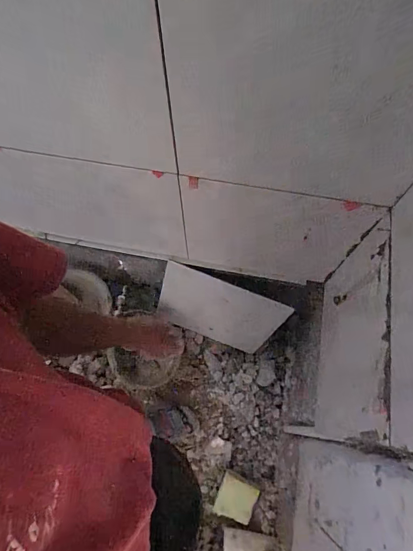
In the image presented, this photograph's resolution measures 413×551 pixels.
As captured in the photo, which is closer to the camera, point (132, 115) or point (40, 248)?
point (40, 248)

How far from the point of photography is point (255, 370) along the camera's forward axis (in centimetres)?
139.1

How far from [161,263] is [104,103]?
772mm

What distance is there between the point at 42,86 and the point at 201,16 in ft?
1.148

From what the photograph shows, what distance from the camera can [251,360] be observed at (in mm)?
1414

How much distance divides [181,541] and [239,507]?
25.61 inches

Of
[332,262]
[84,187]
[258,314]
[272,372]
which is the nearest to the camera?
[84,187]

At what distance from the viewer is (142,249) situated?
3.441 ft

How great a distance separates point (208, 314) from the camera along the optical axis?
126.0 centimetres

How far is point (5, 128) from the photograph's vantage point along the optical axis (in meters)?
0.658

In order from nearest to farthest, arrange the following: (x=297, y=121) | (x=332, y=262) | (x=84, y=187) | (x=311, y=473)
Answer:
(x=297, y=121) < (x=84, y=187) < (x=332, y=262) < (x=311, y=473)

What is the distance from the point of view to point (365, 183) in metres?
0.629

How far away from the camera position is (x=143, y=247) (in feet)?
3.392

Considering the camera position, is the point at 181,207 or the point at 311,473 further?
the point at 311,473

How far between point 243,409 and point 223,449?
0.509 feet

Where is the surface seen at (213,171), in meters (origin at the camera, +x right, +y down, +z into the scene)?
(0.013, -0.190, 0.660)

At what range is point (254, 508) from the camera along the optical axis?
123.3cm

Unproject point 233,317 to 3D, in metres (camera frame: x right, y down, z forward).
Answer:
(0.092, 0.145, 1.237)

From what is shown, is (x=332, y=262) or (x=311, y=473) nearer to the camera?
(x=332, y=262)

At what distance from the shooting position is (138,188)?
768 mm

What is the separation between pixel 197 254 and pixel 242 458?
82.0 centimetres

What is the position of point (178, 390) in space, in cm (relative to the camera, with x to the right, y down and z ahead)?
(-9.8, 40.6, 126.5)

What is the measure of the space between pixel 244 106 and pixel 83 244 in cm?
74.1
